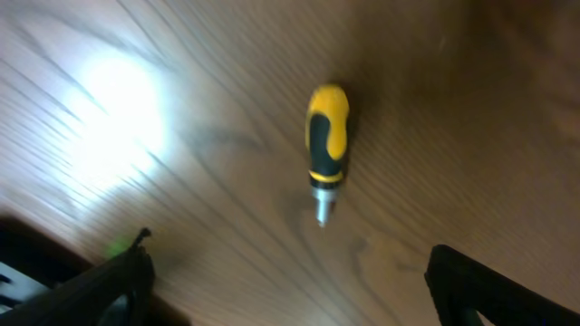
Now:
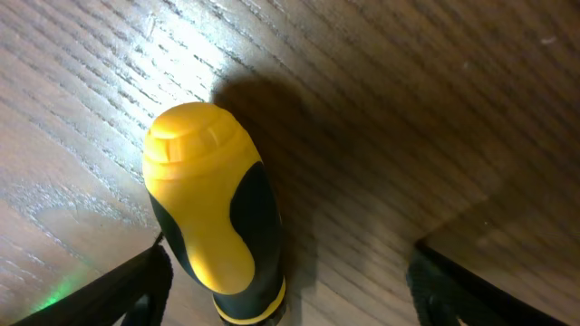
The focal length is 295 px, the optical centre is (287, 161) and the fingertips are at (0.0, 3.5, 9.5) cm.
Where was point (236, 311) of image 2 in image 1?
[327, 172]
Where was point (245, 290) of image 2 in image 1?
[336, 157]
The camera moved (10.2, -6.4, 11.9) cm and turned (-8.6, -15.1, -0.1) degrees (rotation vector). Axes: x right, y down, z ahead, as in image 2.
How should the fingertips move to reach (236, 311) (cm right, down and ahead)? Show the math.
Same point in image 1: (327, 172)
Lens distortion: small
Without the rotation = (327, 172) rotated by (8.6, 15.1, 0.1) degrees = (412, 127)
Disparity in y = 127 − 311 = -184 px
Pixels from centre = 127 − 161 = -34 px
Depth = (focal length × move down − pixels from centre × move ahead) / disparity = (295 × (-6.4) − (-34) × 11.9) / (-184) = (-1888 − (-404.6)) / (-184) = -1483.4 / (-184) = 8.1 cm
Right of the camera = (x − centre x) × depth / focal length = (236 − 287) × 8.1 / 295 = -1.4 cm
Down from the camera = (y − centre y) × depth / focal length = (311 − 161) × 8.1 / 295 = 4.1 cm
Offset = (right, down, depth) − fingertips = (-1.4, 4.1, 8.1) − (0.0, 3.5, 9.5) = (-1.4, 0.6, -1.4) cm
Would the fingertips close on that exact spot? yes
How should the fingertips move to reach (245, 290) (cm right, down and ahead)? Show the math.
Same point in image 1: (336, 157)
Lens distortion: small
Without the rotation = (336, 157) rotated by (8.6, 15.1, 0.1) degrees = (423, 110)
Disparity in y = 110 − 290 = -180 px
Pixels from centre = 110 − 161 = -51 px
Depth = (focal length × move down − pixels from centre × move ahead) / disparity = (295 × (-6.4) − (-51) × 11.9) / (-180) = (-1888 − (-606.9)) / (-180) = -1281.1 / (-180) = 7.1 cm
Right of the camera = (x − centre x) × depth / focal length = (245 − 287) × 7.1 / 295 = -1.0 cm
Down from the camera = (y − centre y) × depth / focal length = (290 − 161) × 7.1 / 295 = 3.1 cm
Offset = (right, down, depth) − fingertips = (-1.0, 3.1, 7.1) − (0.0, 3.5, 9.5) = (-1.0, -0.4, -2.4) cm
Would the fingertips close on that exact spot? maybe
